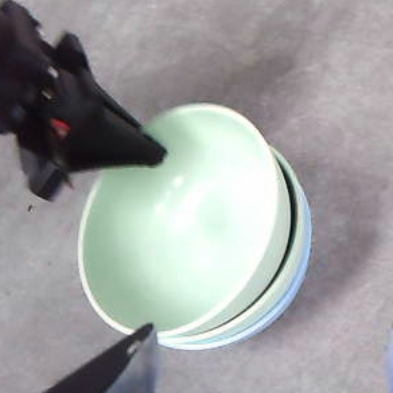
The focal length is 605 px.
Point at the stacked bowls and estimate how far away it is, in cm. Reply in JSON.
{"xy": [191, 226], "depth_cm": 40.1}
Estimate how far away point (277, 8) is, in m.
0.52
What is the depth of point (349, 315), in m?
0.39
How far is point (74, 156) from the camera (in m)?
0.34
